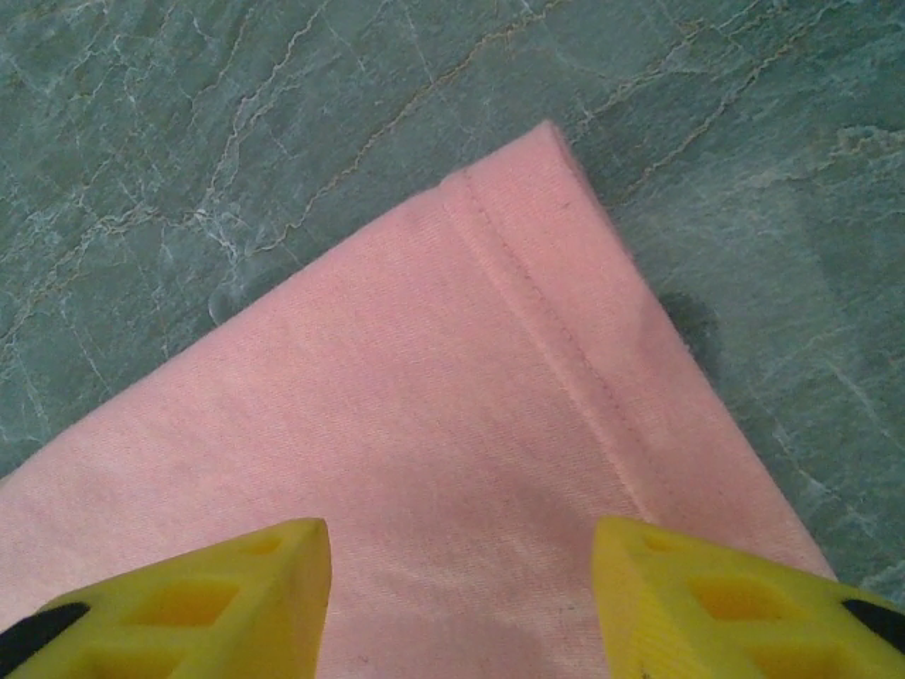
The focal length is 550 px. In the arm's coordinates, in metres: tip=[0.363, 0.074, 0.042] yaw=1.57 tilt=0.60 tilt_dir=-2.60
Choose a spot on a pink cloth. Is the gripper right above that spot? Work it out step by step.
Pink cloth: at (470, 385)
Where the gripper would land: (495, 511)
Error right in the picture ≈ -0.003 m
Error up in the picture ≈ 0.026 m
Picture right, in the arm's axes = (cos(yaw), sin(yaw)) = (cos(1.57), sin(1.57)) = (0.001, 1.000)
Picture up, in the arm's axes = (-sin(yaw), cos(yaw)) = (-1.000, 0.001)
Move = error right × picture right + error up × picture up = -0.003 × (0.001, 1.000) + 0.026 × (-1.000, 0.001) = (-0.026, -0.003) m
New position = tip + move = (0.363, 0.074) + (-0.026, -0.003) = (0.337, 0.071) m
Length of the move = √((-0.026)² + (-0.003)²) = 0.026 m
Lined up (within 0.02 m)? 0.026 ≥ 0.02, so no
